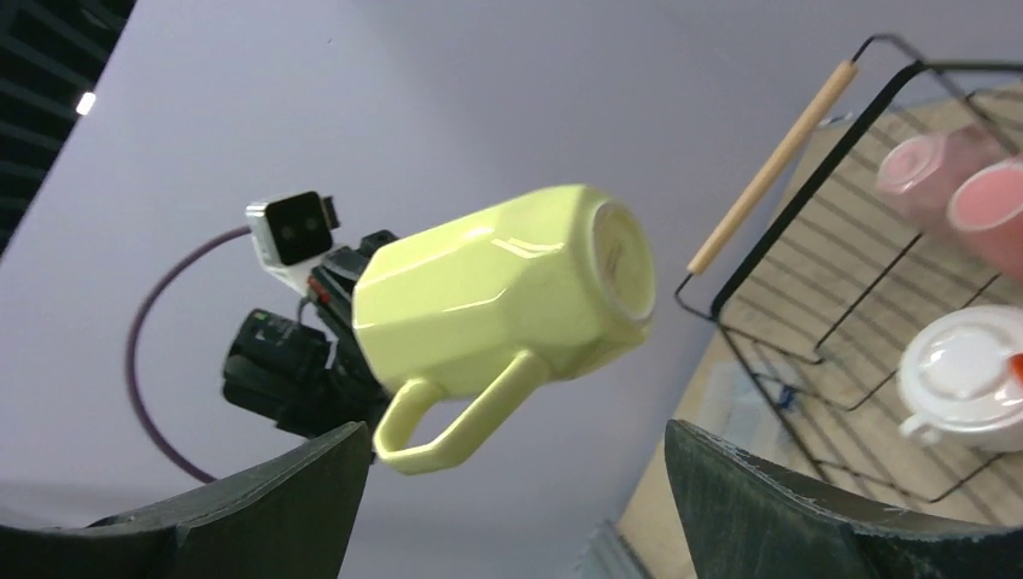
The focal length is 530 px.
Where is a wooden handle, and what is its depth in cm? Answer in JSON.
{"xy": [843, 75], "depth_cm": 49.8}
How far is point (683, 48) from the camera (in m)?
0.79
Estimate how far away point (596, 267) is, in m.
0.18
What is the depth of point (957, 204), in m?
0.41
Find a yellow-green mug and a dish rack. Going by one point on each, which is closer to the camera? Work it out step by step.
Yellow-green mug: pixel (502, 302), depth ~ 18.5 cm
Dish rack: pixel (843, 282), depth ~ 63.6 cm
Compare the depths: 18.5 < 63.6
Closer: yellow-green mug
